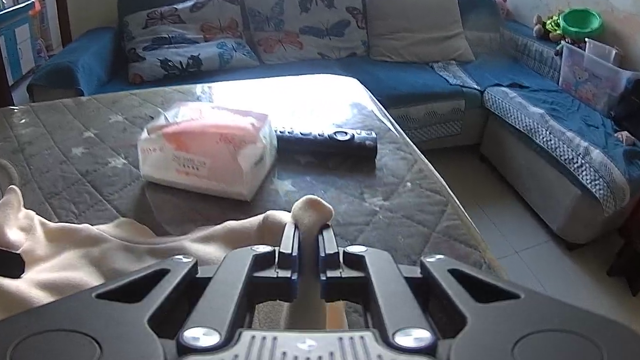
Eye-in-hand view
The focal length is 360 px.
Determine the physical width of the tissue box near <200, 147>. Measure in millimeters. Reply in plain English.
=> Approximately 83 mm.
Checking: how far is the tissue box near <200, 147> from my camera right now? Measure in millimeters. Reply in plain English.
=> The camera is 316 mm from the tissue box near <200, 147>.
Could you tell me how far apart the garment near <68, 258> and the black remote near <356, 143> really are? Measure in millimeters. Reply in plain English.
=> They're about 298 mm apart.
